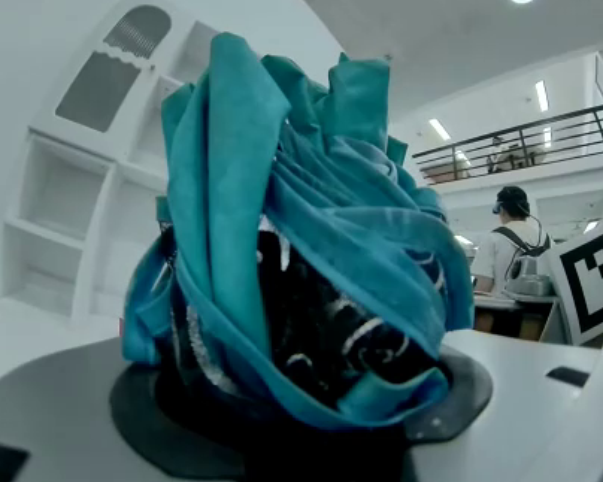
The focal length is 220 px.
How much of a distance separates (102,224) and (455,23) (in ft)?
14.64

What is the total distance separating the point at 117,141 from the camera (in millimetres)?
487

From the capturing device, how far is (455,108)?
3.25 metres

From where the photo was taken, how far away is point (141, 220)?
0.75m

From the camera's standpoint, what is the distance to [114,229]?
69.1 cm

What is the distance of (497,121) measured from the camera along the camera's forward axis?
2683mm

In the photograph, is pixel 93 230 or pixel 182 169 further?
pixel 93 230

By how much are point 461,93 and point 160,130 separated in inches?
188.48

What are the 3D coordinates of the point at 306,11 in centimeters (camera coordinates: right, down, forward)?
(4.0, -170.9, 116.4)

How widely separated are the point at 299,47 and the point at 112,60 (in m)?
1.12

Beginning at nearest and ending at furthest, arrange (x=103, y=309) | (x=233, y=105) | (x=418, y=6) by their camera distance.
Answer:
(x=233, y=105), (x=103, y=309), (x=418, y=6)

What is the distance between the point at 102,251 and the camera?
651mm

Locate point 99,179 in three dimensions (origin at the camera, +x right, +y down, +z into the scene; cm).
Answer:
(-66.6, -17.5, 57.2)

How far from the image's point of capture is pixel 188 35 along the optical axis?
1.933 ft

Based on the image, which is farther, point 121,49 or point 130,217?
point 130,217

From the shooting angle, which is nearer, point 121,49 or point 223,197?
point 223,197

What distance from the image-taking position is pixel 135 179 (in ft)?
2.19

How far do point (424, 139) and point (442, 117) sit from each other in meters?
0.58

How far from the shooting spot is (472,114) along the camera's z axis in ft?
9.90

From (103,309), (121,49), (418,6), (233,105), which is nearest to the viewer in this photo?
(233,105)

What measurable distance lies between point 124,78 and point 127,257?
2.032 feet

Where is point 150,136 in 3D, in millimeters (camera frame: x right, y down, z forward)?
(-606, -395, 728)

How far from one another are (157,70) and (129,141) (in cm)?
25.0
